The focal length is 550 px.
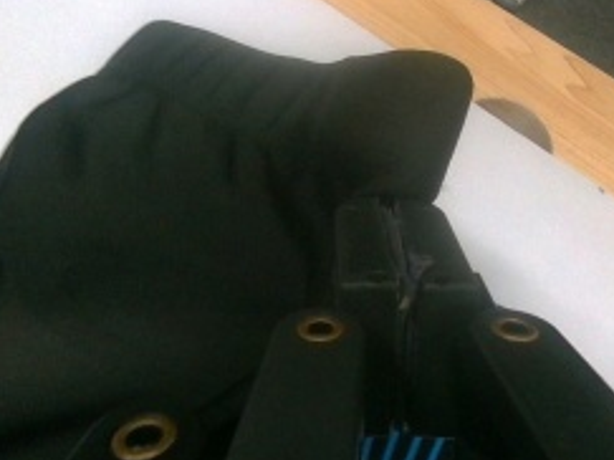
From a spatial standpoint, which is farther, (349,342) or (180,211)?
(180,211)

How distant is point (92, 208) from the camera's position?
7.61 inches

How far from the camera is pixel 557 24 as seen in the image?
1244mm

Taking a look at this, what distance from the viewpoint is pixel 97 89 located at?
0.216 m

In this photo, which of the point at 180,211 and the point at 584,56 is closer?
the point at 180,211

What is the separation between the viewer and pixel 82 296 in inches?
7.11

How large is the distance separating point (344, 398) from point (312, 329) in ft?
0.049

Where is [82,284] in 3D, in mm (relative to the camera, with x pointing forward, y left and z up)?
(183, 73, -18)

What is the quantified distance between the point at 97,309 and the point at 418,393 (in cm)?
13.1

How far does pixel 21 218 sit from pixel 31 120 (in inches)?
1.72

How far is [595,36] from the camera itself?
124.1cm

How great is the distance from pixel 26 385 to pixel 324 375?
0.133m

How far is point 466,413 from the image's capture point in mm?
73

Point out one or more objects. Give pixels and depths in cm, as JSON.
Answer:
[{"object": "wooden strip", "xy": [605, 127], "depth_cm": 29.1}]

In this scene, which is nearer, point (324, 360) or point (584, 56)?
point (324, 360)

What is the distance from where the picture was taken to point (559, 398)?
5.9 cm

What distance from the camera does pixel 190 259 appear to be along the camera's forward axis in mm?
190

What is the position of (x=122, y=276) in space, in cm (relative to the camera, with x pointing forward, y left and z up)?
(18.6, 6.1, -1.5)
